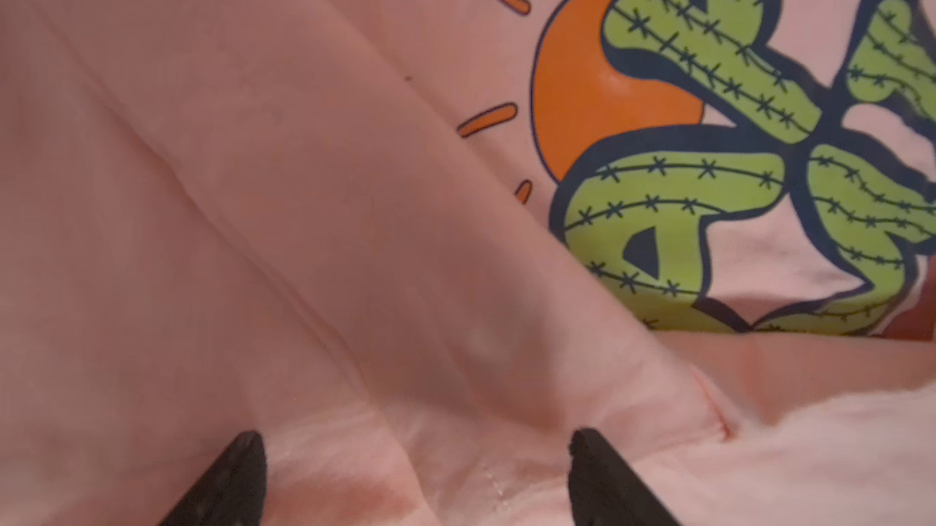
- How far is the dusty-pink garment at (150, 33) laterally from where the fingertips are?
- 2.0 inches to the left.
- left/right distance from the fingertips to the graphic at (654, 44)
- 2.4 inches to the right.
- Robot, how far up or down in your own frame do you need to shift to line up with the dusty-pink garment at (150, 33)?
- 2.9 inches up.
- If the hand keeps moving straight where it points, how far until the fingertips are level with the graphic at (654, 44)?
- 2.3 inches.
- How far does the TCP still need to travel forward to reach the level of the dusty-pink garment at (150, 33)?
- 1.2 inches.
